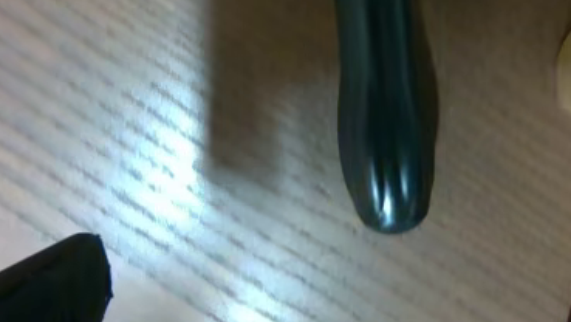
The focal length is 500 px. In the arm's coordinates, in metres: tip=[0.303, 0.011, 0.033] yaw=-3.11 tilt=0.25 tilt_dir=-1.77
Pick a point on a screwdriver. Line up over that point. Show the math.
Screwdriver: at (386, 121)
Where the gripper would land: (345, 201)
Gap right in the image: about 0.010 m
Gap up in the image: about 0.021 m
Image right, in the arm's axes = (cos(yaw), sin(yaw)) = (cos(-3.11), sin(-3.11)) = (-1.000, -0.032)
Image up, in the arm's axes = (-sin(yaw), cos(yaw)) = (0.032, -1.000)
Move = gap right * image right + gap up * image up = 0.010 * (-1.000, -0.032) + 0.021 * (0.032, -1.000) = (-0.009, -0.021) m
Goal = tip + move = (0.303, 0.011) + (-0.009, -0.021) = (0.294, -0.010) m
Length of the move = sqrt((-0.009)^2 + (-0.021)^2) = 0.023 m
Already lined up (within 0.02 m)? 0.023 >= 0.02, so no
